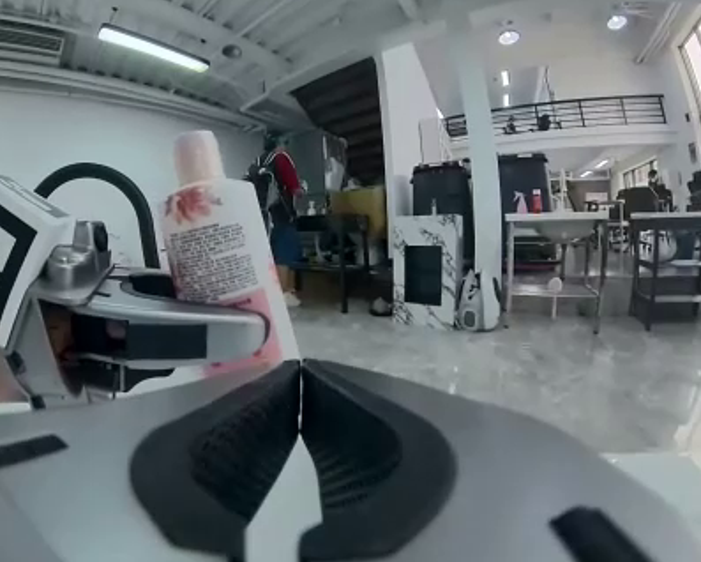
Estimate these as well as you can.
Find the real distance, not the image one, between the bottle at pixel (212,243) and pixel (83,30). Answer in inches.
136.8 inches
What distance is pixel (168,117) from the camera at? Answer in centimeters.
288.6 centimeters
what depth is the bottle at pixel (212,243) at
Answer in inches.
5.4 inches
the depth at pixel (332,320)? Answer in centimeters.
228.4 centimeters
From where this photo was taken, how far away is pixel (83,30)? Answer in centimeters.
105.9 centimeters
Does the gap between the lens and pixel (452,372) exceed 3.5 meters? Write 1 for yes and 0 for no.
0
